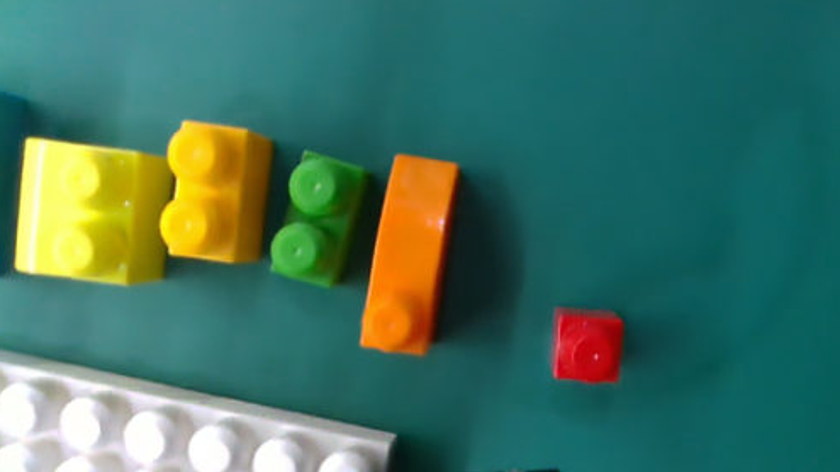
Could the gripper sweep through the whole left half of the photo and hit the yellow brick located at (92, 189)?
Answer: yes
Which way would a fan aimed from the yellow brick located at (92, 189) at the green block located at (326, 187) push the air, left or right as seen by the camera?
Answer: right
